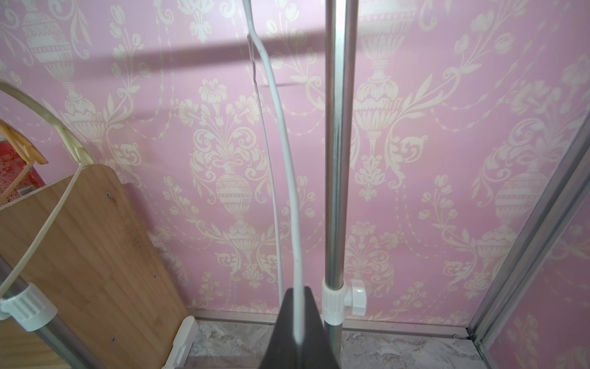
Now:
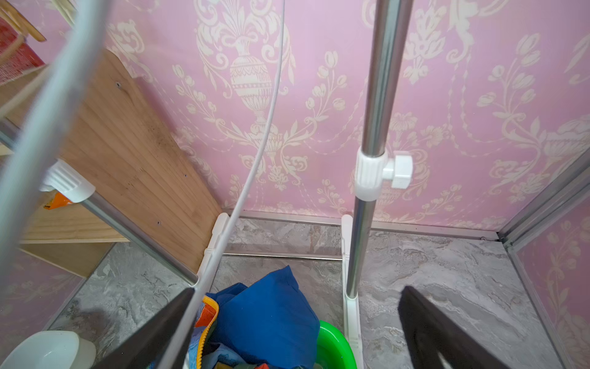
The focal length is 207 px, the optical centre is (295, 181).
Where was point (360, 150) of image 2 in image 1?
[324, 281]
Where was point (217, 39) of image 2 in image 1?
[208, 161]
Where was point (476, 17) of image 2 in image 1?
[403, 162]
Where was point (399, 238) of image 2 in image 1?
[376, 340]
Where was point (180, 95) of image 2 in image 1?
[165, 199]
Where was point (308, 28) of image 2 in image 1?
[283, 160]
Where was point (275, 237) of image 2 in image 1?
[246, 345]
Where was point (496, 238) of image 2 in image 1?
[466, 335]
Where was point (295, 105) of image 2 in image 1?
[271, 212]
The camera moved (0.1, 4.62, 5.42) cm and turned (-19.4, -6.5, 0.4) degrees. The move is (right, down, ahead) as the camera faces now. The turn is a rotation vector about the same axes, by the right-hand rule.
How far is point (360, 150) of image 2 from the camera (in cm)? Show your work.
Match in image 1: (324, 281)
Lens distortion: small, but non-square pixels can throw off triangulation
Estimated depth ≈ 18.1 cm
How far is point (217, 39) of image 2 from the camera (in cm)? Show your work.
Match in image 1: (208, 161)
Lens distortion: small, but non-square pixels can throw off triangulation
Estimated depth ≈ 35.1 cm
